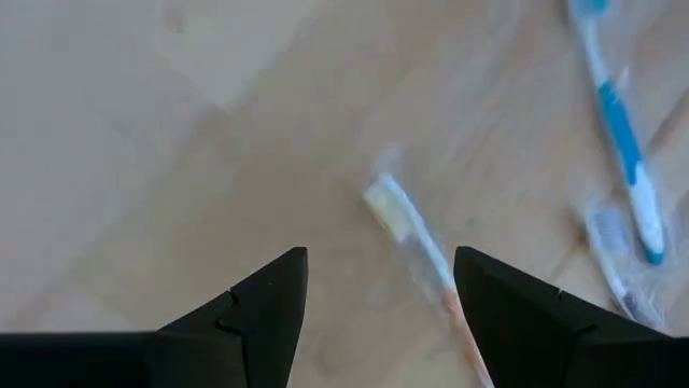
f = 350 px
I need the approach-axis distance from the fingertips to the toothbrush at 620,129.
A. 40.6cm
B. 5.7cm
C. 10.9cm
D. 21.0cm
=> C.
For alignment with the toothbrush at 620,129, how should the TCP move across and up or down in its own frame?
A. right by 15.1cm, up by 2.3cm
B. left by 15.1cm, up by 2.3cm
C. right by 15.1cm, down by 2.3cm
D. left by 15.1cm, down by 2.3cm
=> A.
